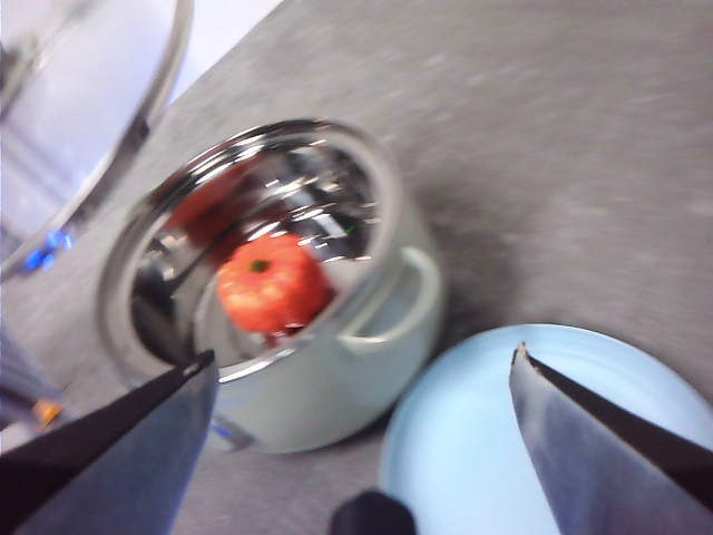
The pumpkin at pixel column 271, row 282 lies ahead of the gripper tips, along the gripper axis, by 21.4cm.
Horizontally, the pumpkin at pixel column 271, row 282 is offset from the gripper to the left.
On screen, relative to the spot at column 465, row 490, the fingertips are higher.
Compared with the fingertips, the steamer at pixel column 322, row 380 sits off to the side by 2.6cm left.
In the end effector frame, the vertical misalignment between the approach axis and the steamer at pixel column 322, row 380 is 10.2cm down.
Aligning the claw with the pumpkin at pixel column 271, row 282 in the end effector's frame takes 6.7cm left and 6.8cm down.
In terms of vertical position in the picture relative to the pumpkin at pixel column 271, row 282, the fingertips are further down.
